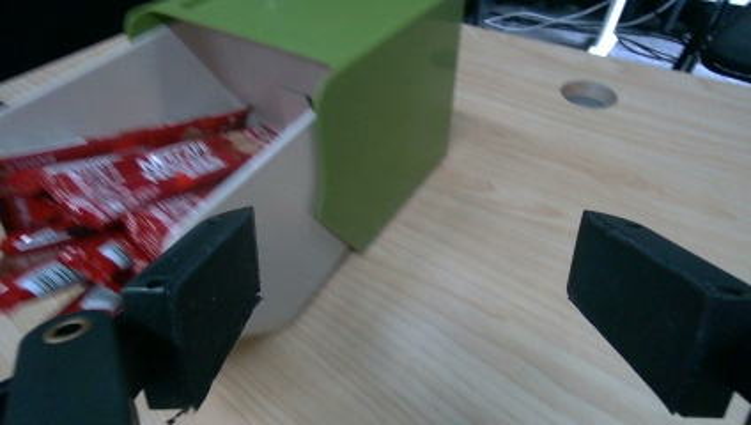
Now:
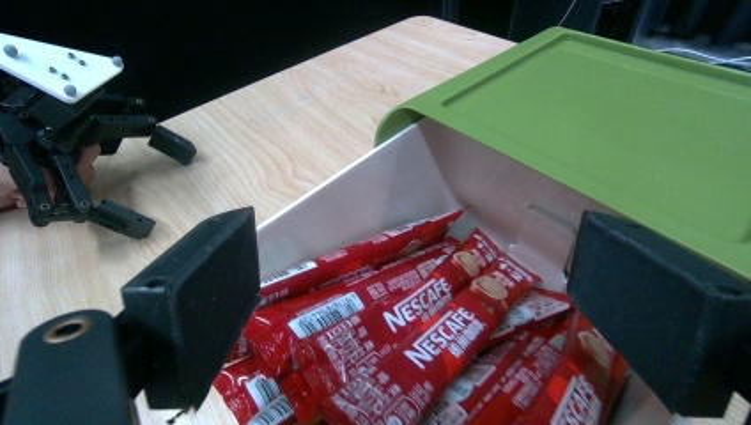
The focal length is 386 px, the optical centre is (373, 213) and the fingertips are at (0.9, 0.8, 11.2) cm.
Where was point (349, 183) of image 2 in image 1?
[109, 74]
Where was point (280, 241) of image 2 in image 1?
[48, 124]
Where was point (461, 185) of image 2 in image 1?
[236, 85]
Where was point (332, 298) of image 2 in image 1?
[96, 159]
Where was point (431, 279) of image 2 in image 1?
[191, 144]
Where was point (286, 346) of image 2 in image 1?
[36, 180]
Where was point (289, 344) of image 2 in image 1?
[39, 179]
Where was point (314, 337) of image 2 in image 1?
[63, 172]
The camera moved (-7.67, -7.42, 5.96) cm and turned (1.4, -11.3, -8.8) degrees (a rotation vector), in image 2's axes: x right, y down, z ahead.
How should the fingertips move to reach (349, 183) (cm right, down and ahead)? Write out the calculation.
Same point in image 1: (109, 74)
Lens distortion: small
Without the rotation = (109, 74) rotated by (-1.4, 11.3, 8.8) degrees = (230, 68)
Disparity in x = 230 - 349 = -119 px
Pixels from centre = 230 - 373 = -143 px
Depth = (focal length * move right - pixels from centre * move ahead) / disparity = (386 * (-7.67) - (-143) * 5.96) / (-119) = (-2960.62 - (-852.28)) / (-119) = -2108.34 / (-119) = 17.7 cm
Right of the camera = (x - centre x) * depth / focal length = (349 - 373) * 17.7 / 386 = -1.1 cm
Down from the camera = (y - centre y) * depth / focal length = (183 - 213) * 17.7 / 386 = -1.4 cm
From the fingertips = (right, down, depth) - fingertips = (-1.1, -1.4, 17.7) - (0.9, 0.8, 11.2) = (-2.0, -2.2, 6.5) cm
Between the fingers? no
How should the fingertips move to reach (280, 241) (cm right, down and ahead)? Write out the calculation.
Same point in image 1: (48, 124)
Lens distortion: small
Without the rotation = (48, 124) rotated by (-1.4, 11.3, 8.8) degrees = (176, 107)
Disparity in y = 107 - 241 = -134 px
Pixels from centre = 107 - 213 = -106 px
Depth = (focal length * move down - pixels from centre * move ahead) / disparity = (386 * (-7.42) - (-106) * 5.96) / (-134) = (-2864.12 - (-631.76)) / (-134) = -2232.36 / (-134) = 16.7 cm
Right of the camera = (x - centre x) * depth / focal length = (280 - 373) * 16.7 / 386 = -4.0 cm
Down from the camera = (y - centre y) * depth / focal length = (241 - 213) * 16.7 / 386 = 1.2 cm
From the fingertips = (right, down, depth) - fingertips = (-4.0, 1.2, 16.7) - (0.9, 0.8, 11.2) = (-4.9, 0.4, 5.5) cm
Between the fingers? no
